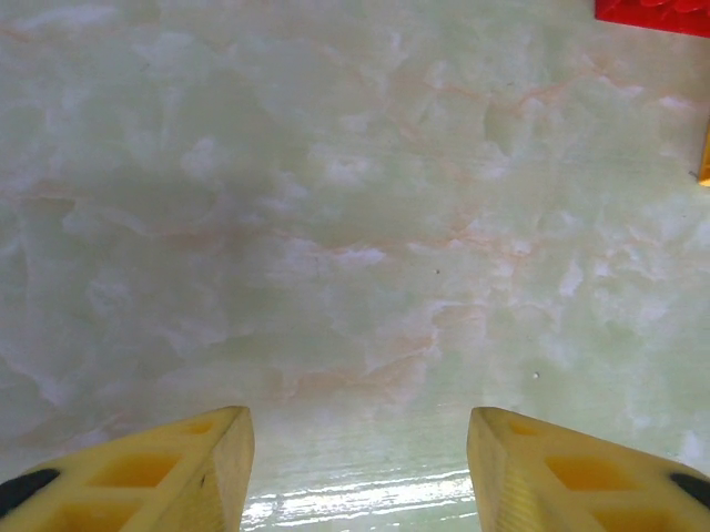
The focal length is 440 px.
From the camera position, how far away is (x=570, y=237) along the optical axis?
0.169 meters

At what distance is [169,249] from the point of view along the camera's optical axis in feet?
0.465

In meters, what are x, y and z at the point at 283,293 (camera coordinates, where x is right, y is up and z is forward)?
(-0.024, -0.009, 0.147)

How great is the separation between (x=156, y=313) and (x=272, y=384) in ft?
0.143

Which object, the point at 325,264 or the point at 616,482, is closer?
the point at 616,482

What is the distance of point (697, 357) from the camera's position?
6.92 inches

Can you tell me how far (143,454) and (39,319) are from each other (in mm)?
90

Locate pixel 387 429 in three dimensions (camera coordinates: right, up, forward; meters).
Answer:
(0.011, -0.057, 0.150)

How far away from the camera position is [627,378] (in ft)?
0.554

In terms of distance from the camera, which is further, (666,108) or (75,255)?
(666,108)

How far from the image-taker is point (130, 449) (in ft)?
0.232

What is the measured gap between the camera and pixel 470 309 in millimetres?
159

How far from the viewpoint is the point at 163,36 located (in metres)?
0.147

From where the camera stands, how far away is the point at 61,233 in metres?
0.136

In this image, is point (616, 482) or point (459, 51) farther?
point (459, 51)

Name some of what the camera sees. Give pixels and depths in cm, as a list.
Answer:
- worktop (333, 222): 15.2 cm

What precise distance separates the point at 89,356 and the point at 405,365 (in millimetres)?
102

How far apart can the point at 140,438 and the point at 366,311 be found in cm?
8.9
